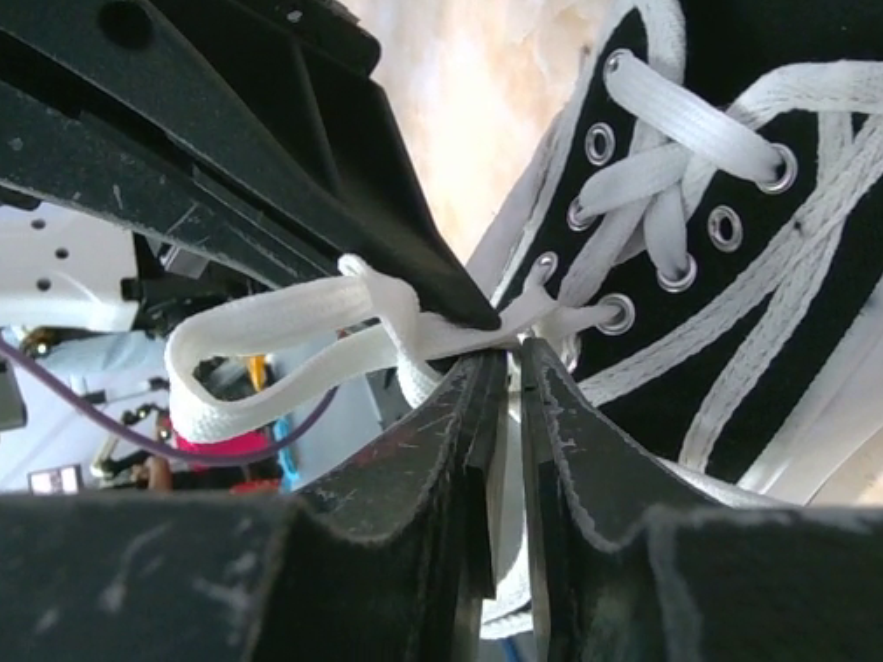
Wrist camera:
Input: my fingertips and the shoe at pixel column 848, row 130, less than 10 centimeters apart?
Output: Yes
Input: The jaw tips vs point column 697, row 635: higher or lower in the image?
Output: Higher
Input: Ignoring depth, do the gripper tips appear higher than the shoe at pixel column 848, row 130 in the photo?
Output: No
